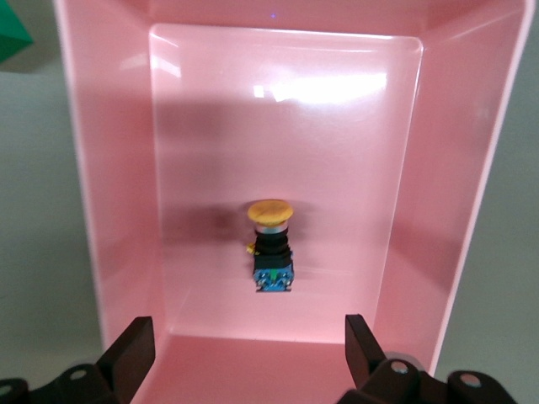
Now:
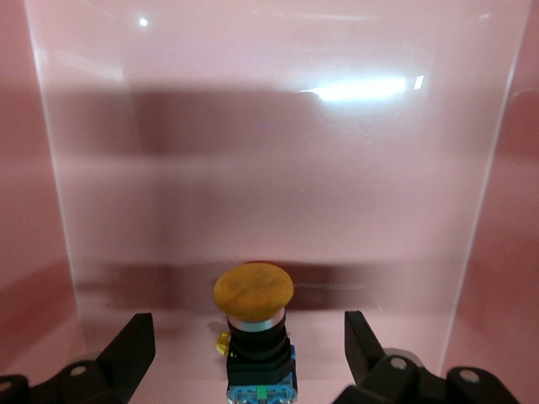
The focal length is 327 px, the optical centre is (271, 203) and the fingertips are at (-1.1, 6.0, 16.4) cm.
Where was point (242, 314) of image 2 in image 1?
[265, 222]
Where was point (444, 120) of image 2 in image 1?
[380, 117]
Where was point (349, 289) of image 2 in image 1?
[324, 222]
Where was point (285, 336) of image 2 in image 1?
[287, 242]
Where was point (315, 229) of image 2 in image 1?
[305, 181]
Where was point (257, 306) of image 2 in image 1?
[273, 217]
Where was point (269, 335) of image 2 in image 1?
[279, 236]
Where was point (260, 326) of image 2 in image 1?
[274, 230]
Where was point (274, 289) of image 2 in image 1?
[282, 210]
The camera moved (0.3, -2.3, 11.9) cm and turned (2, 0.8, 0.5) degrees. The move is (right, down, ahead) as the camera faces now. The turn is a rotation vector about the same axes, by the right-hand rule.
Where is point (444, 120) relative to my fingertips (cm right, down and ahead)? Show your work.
In image 1: (380, 117)
Lens distortion: small
Corrected for the turn = (380, 117) rotated by (-2, -0.8, -0.5) degrees = (373, 129)
Disparity in x = 373 - 444 = -71 px
Pixels from centre = 373 - 271 = 102 px
Depth = (focal length * move right - pixels from centre * move ahead) / disparity = (327 * 0.3 - 102 * 11.9) / (-71) = (98.1 - 1213.8) / (-71) = -1115.7 / (-71) = 15.7 cm
Right of the camera = (x - centre x) * depth / focal length = (444 - 271) * 15.7 / 327 = 8.3 cm
Down from the camera = (y - centre y) * depth / focal length = (120 - 203) * 15.7 / 327 = -4.0 cm
Offset = (right, down, depth) - fingertips = (8.3, -4.0, 15.7) - (-1.1, 6.0, 16.4) = (9.4, -10.0, -0.7) cm
Between the fingers? no
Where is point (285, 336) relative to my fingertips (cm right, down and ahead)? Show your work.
In image 1: (287, 242)
Lens distortion: small
Corrected for the turn = (287, 242) rotated by (-2, -0.8, -0.5) degrees = (283, 253)
Disparity in y = 253 - 336 = -83 px
Pixels from centre = 253 - 203 = 50 px
Depth = (focal length * move down - pixels from centre * move ahead) / disparity = (327 * (-2.3) - 50 * 11.9) / (-83) = (-752.1 - 595) / (-83) = -1347.1 / (-83) = 16.2 cm
Right of the camera = (x - centre x) * depth / focal length = (285 - 271) * 16.2 / 327 = 0.7 cm
Down from the camera = (y - centre y) * depth / focal length = (336 - 203) * 16.2 / 327 = 6.6 cm
Offset = (right, down, depth) - fingertips = (0.7, 6.6, 16.2) - (-1.1, 6.0, 16.4) = (1.8, 0.6, -0.2) cm
Between the fingers? yes
